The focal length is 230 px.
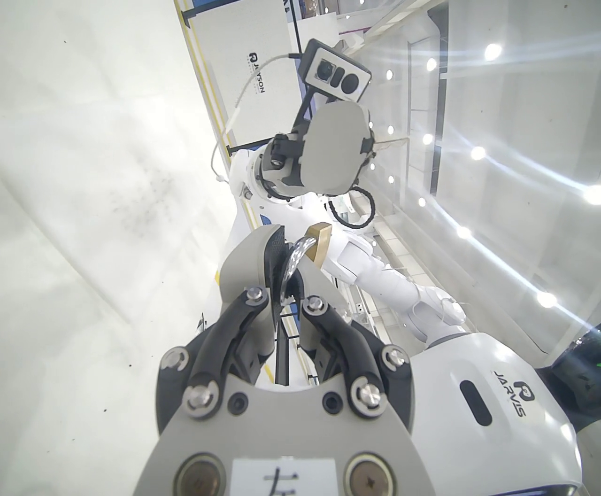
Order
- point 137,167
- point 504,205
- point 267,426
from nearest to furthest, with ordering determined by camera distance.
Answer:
1. point 267,426
2. point 137,167
3. point 504,205

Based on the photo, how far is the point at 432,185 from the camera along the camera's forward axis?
6.966 meters

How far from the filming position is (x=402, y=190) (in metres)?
7.733

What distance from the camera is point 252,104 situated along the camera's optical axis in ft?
9.140

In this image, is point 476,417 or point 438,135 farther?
point 438,135

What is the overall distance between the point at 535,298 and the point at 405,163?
16.689 feet

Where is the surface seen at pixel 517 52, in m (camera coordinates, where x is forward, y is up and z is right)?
(4.191, 4.294, 4.903)

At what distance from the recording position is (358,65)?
212 mm

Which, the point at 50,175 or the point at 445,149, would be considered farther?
the point at 445,149

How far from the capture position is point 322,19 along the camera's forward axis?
21.796ft

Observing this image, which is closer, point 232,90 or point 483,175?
point 232,90

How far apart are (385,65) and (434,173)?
163.38 inches

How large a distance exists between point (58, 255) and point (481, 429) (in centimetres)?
57.0

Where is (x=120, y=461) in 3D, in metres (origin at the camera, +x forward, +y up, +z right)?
(0.189, -0.198, -0.161)

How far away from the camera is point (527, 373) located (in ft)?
1.146

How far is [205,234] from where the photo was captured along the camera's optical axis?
0.461 meters

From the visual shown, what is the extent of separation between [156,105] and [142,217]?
0.197m

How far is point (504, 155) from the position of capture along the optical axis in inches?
196.81

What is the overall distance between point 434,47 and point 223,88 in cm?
678.9

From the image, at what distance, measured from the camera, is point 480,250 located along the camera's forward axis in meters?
5.920

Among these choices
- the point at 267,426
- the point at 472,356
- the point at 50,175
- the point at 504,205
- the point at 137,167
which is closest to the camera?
the point at 267,426

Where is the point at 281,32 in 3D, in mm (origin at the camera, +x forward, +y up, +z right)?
(2358, 2407, -118)

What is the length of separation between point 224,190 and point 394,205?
865.2 centimetres
